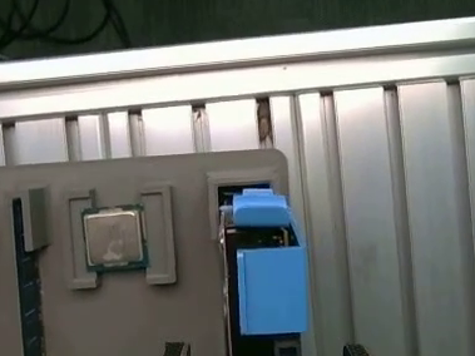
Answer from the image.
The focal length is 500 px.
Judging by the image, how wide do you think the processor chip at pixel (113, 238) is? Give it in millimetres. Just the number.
36
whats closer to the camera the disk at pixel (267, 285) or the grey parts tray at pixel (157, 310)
disk
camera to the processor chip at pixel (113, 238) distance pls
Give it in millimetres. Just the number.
290
